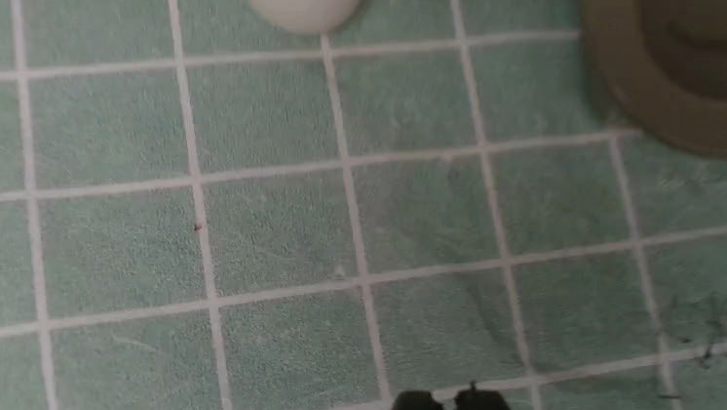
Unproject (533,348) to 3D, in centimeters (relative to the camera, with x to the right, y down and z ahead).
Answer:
(5.5, 4.7, 28.0)

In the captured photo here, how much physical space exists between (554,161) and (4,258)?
0.575 feet

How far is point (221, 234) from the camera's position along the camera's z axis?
0.278 metres

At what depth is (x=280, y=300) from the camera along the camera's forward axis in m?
0.275

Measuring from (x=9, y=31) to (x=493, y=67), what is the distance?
0.509 ft

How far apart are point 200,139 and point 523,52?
11.4 centimetres

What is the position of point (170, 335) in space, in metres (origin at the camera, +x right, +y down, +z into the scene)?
(-0.058, 0.039, 0.269)

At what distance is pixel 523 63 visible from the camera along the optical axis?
0.304 meters

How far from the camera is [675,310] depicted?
0.945 feet

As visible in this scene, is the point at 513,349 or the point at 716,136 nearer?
the point at 716,136

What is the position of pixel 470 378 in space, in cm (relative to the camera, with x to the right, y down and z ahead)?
(3.4, 5.5, 27.6)

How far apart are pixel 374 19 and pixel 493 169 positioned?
65 millimetres

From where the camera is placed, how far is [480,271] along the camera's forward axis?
285 millimetres

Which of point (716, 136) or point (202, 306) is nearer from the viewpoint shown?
point (716, 136)

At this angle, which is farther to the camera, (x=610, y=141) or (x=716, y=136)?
(x=610, y=141)

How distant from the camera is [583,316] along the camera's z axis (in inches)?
11.22

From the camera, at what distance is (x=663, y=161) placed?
11.81 inches

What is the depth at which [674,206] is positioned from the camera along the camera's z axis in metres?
0.297

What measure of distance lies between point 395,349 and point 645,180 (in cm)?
10.5

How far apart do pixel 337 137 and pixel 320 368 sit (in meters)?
0.075

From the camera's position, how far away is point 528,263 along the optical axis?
287 millimetres
